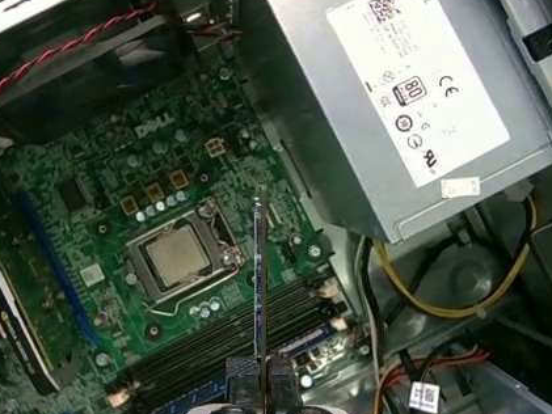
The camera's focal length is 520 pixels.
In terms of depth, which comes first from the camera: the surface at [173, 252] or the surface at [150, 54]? the surface at [150, 54]
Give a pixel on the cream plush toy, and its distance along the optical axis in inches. not in view
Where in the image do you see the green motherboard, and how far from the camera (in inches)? [140, 184], 13.3 inches
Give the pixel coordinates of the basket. not in frame
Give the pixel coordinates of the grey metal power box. [403, 92]
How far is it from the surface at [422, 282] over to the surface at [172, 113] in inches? 8.0 inches
